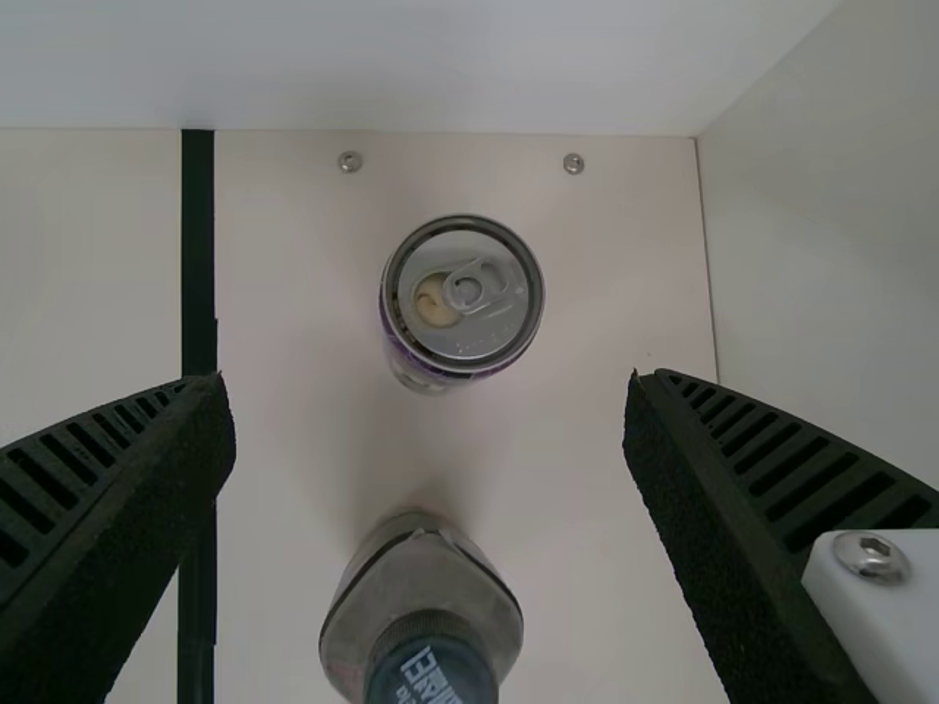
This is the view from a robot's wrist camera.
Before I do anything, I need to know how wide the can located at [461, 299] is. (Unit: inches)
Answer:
2.2
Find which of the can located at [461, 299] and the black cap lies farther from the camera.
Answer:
can
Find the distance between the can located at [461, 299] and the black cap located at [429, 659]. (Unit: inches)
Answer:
4.3
